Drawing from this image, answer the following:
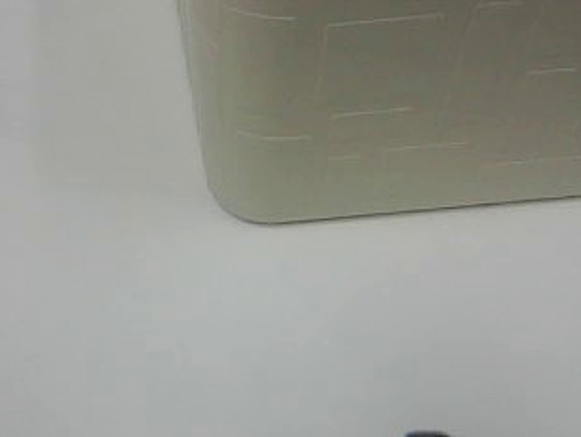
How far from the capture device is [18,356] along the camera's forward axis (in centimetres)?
40.7

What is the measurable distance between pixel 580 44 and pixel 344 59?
0.305ft

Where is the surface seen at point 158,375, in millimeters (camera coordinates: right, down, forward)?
(-57, 68, 406)

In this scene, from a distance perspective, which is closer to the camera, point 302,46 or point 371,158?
point 302,46

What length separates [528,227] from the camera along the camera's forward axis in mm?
476

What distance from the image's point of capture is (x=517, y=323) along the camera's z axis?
437 mm

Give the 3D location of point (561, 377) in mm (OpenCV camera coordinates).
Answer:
(114, 68, 420)

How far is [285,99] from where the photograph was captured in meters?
0.394

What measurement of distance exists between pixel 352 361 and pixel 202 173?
13.2cm

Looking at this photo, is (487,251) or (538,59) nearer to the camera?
(538,59)

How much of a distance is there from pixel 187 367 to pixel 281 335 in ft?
0.150

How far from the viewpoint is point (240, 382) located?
406mm

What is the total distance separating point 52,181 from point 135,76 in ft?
0.297

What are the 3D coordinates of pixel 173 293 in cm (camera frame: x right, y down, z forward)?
(-5.4, 3.5, 43.6)

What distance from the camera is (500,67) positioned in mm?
398

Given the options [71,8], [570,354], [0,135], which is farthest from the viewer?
[71,8]

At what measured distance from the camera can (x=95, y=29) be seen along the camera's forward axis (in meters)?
0.561

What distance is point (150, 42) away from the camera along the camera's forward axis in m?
0.556

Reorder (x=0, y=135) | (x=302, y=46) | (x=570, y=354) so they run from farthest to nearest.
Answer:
(x=0, y=135) → (x=570, y=354) → (x=302, y=46)

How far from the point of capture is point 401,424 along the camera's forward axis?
39.9 centimetres

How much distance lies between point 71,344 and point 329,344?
0.115 metres

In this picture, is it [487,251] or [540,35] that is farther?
[487,251]
